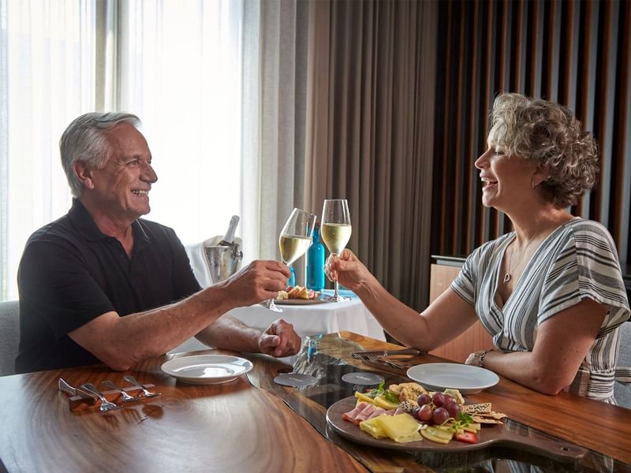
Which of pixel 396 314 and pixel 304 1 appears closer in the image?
pixel 396 314

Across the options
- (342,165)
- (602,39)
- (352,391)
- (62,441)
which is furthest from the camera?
(342,165)

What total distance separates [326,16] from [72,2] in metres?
1.68

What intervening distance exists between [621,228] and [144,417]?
120 inches

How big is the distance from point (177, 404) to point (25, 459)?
294 millimetres

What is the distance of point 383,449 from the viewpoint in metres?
0.88

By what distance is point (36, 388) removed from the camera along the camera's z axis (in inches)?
45.0

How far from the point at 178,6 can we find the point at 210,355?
266cm

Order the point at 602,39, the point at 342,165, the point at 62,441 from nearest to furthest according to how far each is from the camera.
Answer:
the point at 62,441, the point at 602,39, the point at 342,165

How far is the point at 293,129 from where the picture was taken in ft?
12.6

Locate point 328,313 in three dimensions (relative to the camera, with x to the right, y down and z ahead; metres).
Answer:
(0.05, 0.32, 2.42)

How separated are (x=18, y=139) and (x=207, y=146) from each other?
1064mm

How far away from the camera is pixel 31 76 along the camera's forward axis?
2900mm

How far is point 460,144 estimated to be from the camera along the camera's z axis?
4355 millimetres

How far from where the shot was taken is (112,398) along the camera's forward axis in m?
1.07

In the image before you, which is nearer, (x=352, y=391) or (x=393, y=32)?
(x=352, y=391)

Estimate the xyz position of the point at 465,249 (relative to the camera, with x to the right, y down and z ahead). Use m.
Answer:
(1.12, 0.10, 4.40)

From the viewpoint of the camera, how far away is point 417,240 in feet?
15.3

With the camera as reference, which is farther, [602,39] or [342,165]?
[342,165]

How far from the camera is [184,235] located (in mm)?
3467

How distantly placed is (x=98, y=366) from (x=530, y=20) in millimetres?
3583

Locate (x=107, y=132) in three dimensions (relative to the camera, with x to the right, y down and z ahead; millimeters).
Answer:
(-645, -324, 1829)

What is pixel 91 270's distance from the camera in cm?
166
